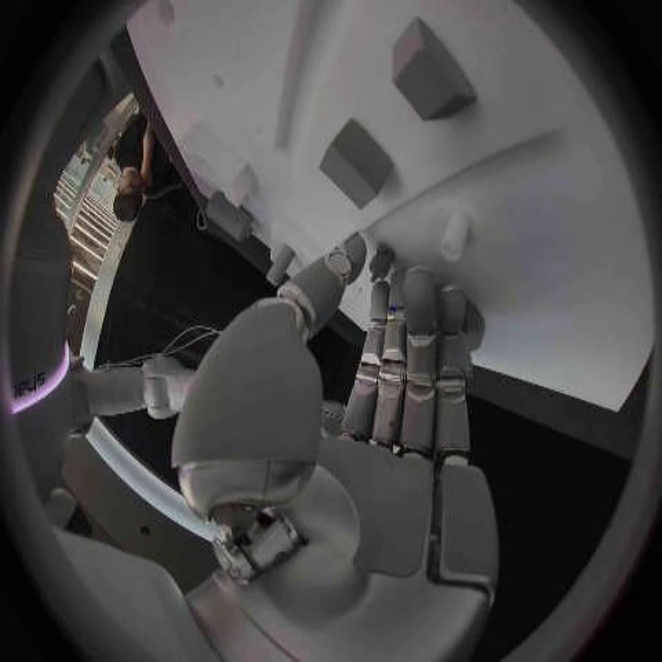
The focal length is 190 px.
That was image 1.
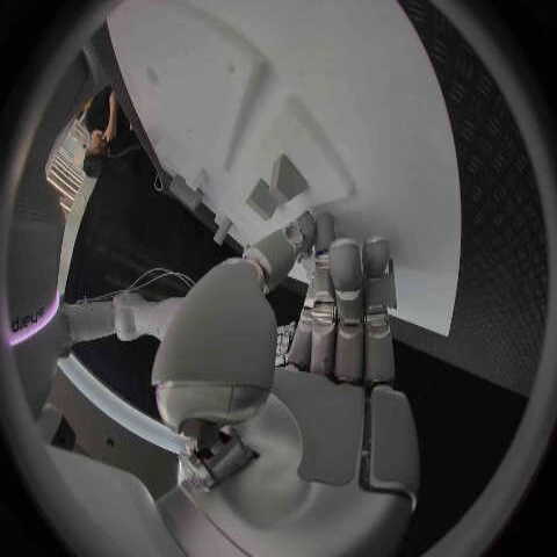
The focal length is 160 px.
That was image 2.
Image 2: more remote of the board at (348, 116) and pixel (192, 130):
pixel (192, 130)
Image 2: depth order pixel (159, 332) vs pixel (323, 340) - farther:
pixel (159, 332)
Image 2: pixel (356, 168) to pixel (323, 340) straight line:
76mm
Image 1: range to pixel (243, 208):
198mm
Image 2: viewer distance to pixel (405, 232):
77mm
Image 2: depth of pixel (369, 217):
88mm
